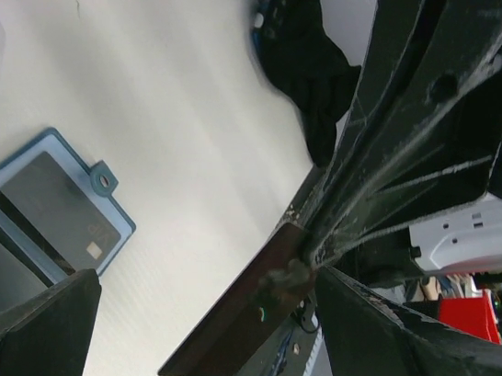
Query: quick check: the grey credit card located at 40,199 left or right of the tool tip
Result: left
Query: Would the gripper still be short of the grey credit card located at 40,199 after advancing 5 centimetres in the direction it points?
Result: yes
